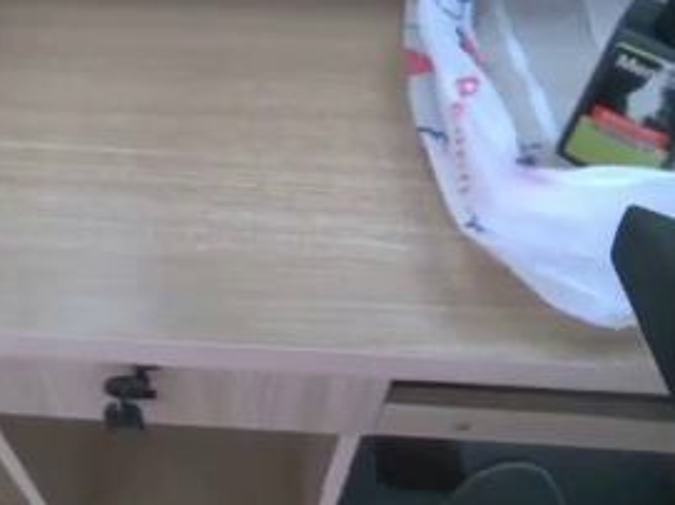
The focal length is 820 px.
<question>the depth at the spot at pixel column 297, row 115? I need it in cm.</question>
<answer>52.4</answer>
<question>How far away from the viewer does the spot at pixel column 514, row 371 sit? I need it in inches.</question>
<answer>17.6</answer>
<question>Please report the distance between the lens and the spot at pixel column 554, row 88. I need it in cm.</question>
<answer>56.2</answer>
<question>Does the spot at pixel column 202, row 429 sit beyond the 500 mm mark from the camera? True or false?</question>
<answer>True</answer>
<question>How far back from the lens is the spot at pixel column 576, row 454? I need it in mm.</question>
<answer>1180</answer>
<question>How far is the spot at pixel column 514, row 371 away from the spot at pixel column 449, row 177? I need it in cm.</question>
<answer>10.8</answer>
